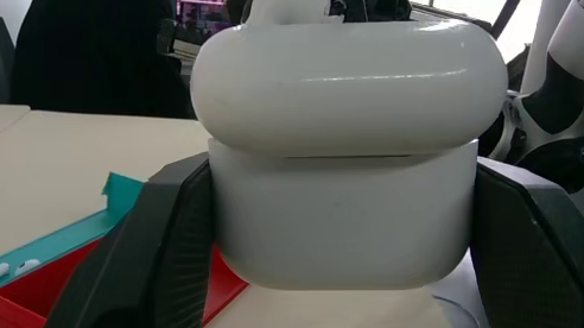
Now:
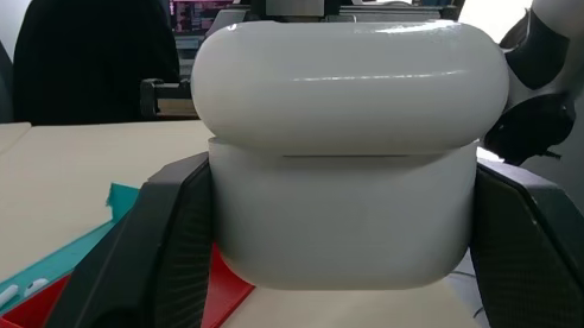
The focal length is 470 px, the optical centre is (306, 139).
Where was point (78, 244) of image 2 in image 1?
[72, 228]
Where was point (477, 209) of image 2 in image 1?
on the gripper
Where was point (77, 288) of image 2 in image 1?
on the gripper
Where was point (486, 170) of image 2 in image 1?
on the gripper
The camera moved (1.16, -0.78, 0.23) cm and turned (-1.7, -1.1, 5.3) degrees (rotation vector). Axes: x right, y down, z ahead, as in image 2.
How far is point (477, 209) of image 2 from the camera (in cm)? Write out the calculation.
Same point in image 1: it moves with the camera, so can't triangulate
Depth: about 8.8 cm
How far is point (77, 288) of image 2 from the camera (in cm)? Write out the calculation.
Same point in image 1: it moves with the camera, so can't triangulate
Depth: about 6.1 cm
